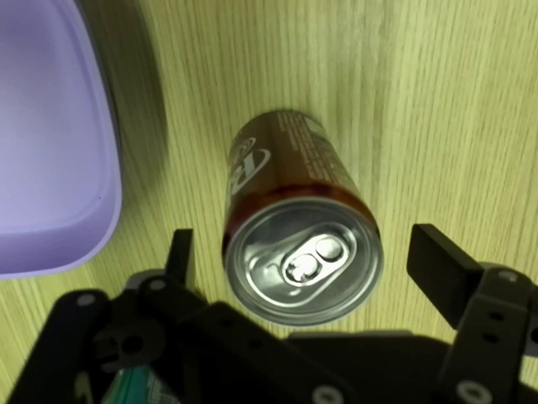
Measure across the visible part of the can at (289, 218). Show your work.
Actual span ≈ 5.1 cm
Endpoints: (226, 218), (374, 218)
Span in the image = 374 - 226 = 148 px
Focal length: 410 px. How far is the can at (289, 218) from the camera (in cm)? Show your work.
Depth = focal length * actual span / span in the image = 410 * 5.1 / 148 = 14.1 cm
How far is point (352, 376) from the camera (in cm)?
8.2
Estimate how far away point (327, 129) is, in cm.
22.5
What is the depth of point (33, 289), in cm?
28.6
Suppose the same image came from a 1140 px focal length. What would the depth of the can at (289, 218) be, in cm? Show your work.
Depth = focal length * actual span / span in the image = 1140 * 5.1 / 148 = 39.3 cm
